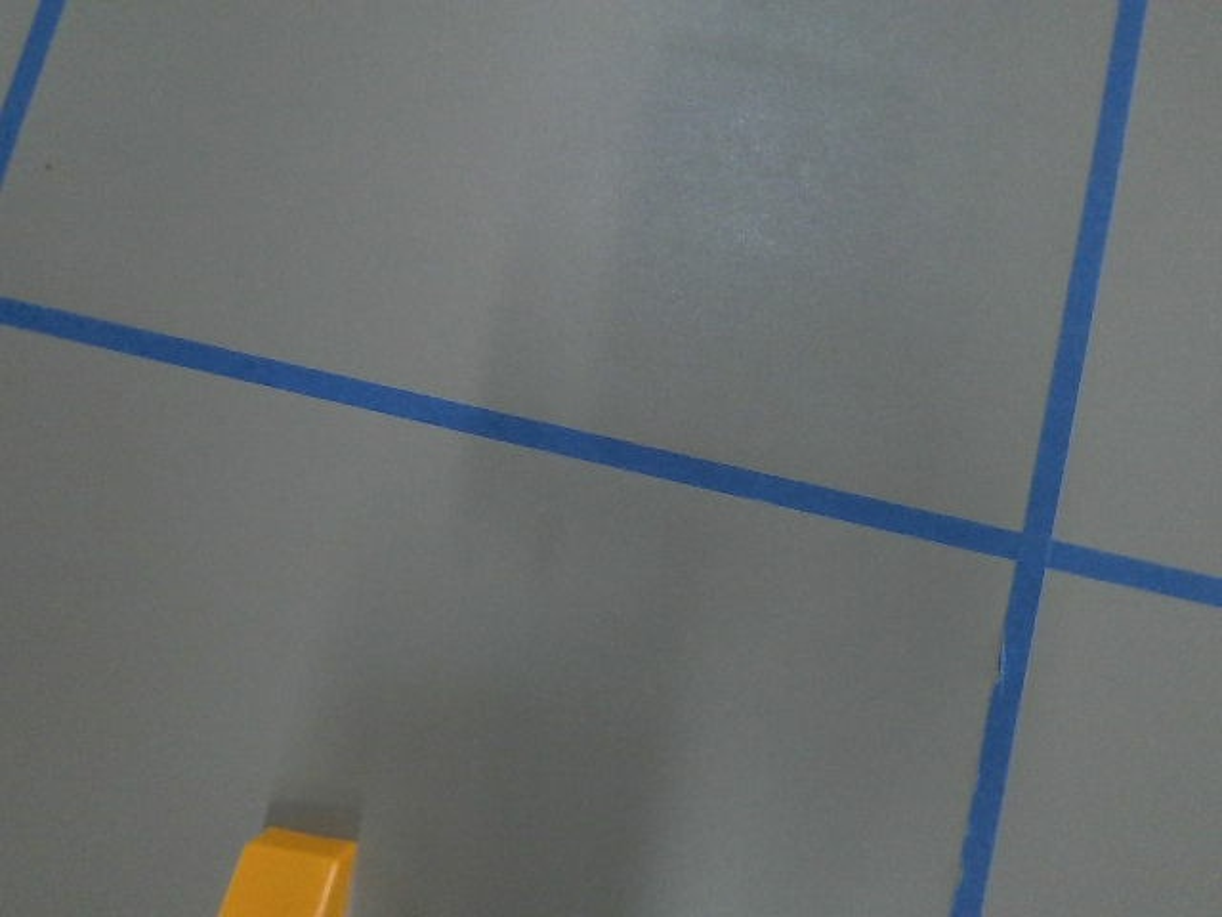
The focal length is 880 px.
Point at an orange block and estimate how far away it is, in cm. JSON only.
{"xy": [291, 874], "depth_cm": 27.4}
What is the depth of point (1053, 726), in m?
0.294
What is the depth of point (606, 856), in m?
0.293
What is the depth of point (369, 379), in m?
0.316
